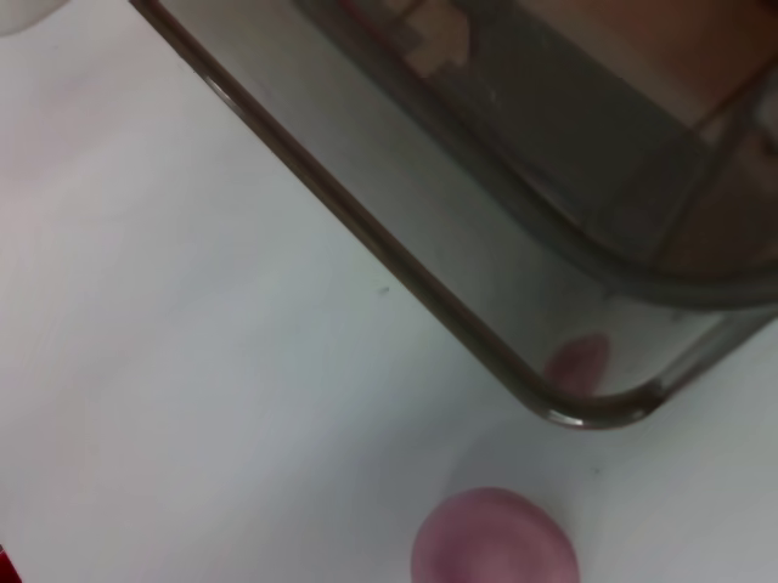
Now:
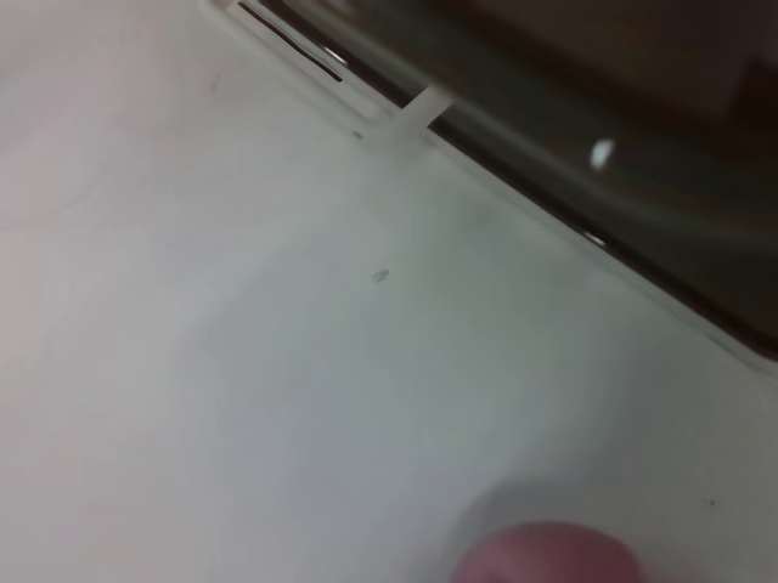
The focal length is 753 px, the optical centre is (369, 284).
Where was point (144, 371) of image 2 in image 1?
[200, 345]
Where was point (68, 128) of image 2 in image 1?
[137, 142]
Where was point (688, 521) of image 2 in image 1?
[582, 479]
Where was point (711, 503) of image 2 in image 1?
[599, 468]
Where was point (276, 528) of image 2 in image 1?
[298, 467]
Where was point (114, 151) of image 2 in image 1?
[177, 166]
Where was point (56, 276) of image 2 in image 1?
[130, 265]
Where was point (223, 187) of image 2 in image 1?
[264, 206]
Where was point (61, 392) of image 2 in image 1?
[136, 356]
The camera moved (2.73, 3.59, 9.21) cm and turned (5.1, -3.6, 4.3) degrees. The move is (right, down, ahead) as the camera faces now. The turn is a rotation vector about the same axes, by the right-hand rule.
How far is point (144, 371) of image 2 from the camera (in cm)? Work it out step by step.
Match in image 1: (200, 345)
Lens distortion: small
Corrected for the turn = (200, 345) rotated by (-5.1, 3.6, -4.3) degrees = (255, 423)
Parallax in x = 255 - 144 = 111 px
Pixels from centre = 255 - 369 = -114 px
Depth = (focal length * move right - pixels from centre * move ahead) / parallax = (753 * 2.73 - (-114) * 9.21) / 111 = (2055.69 - (-1049.94)) / 111 = 3105.63 / 111 = 28.0 cm
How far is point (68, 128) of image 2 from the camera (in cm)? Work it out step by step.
Match in image 1: (137, 142)
Lens distortion: small
Corrected for the turn = (137, 142) rotated by (-5.1, 3.6, -4.3) degrees = (183, 228)
Parallax in x = 183 - 68 = 115 px
Pixels from centre = 183 - 369 = -186 px
Depth = (focal length * move right - pixels from centre * move ahead) / parallax = (753 * 2.73 - (-186) * 9.21) / 115 = (2055.69 - (-1713.06)) / 115 = 3768.75 / 115 = 32.8 cm
